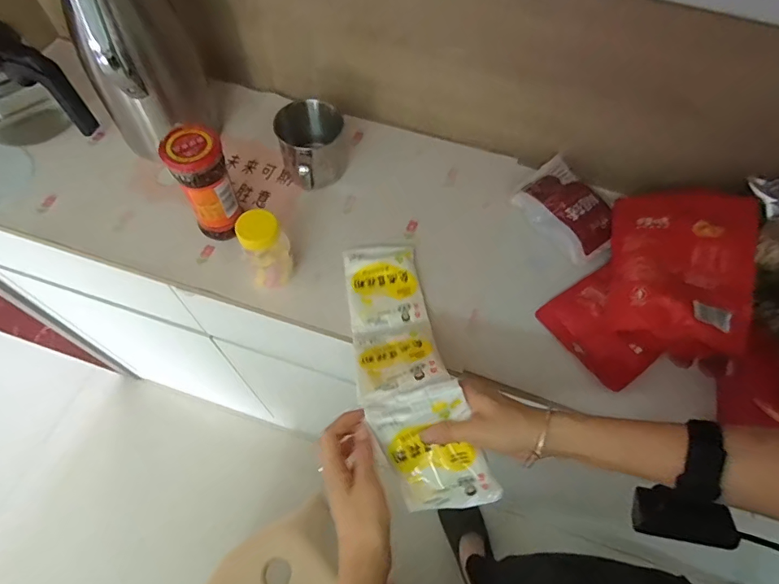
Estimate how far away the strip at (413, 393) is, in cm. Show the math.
Endpoints: (358, 248), (453, 508)
Actual span ≈ 30.5 cm
Apparent span = √((453 - 358)² + (508 - 248)²) = 277 px
Focal length ≈ 450 px
Distance from the camera = focal length × actual span / apparent span = 450 × 30.5 / 277 = 49.5 cm
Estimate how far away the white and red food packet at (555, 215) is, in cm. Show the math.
Endpoints: (531, 176), (607, 249)
Actual span ≈ 14.3 cm
Apparent span = √((607 - 531)² + (249 - 176)²) = 105 px
Distance from the camera = focal length × actual span / apparent span = 450 × 14.3 / 105 = 61.3 cm
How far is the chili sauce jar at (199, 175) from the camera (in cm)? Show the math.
Endpoints: (174, 128), (235, 235)
Actual span ≈ 14.9 cm
Apparent span = √((235 - 174)² + (235 - 128)²) = 123 px
Distance from the camera = focal length × actual span / apparent span = 450 × 14.9 / 123 = 54.5 cm
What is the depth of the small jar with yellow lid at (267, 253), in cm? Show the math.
Endpoints: (250, 209), (282, 285)
Actual span ≈ 9.6 cm
Apparent span = √((282 - 250)² + (285 - 209)²) = 82 px
Distance from the camera = focal length × actual span / apparent span = 450 × 9.6 / 82 = 52.7 cm
